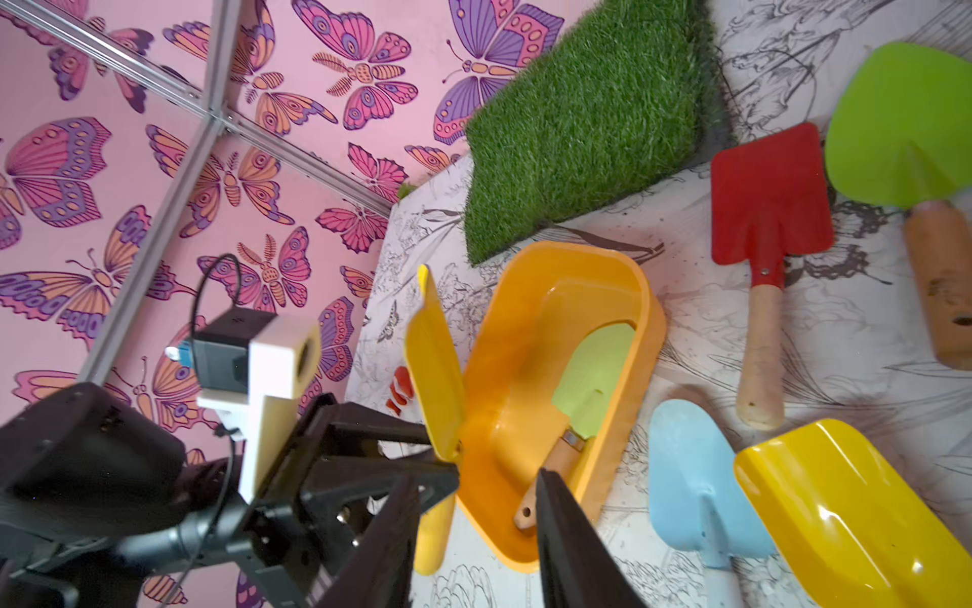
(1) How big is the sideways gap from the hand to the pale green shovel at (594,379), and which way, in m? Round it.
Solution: 0.10 m right
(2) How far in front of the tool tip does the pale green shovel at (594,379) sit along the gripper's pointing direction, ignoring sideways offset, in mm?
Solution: 186 mm
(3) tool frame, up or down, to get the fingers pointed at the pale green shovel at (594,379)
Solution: down
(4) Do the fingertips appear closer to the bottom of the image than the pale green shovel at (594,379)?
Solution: yes
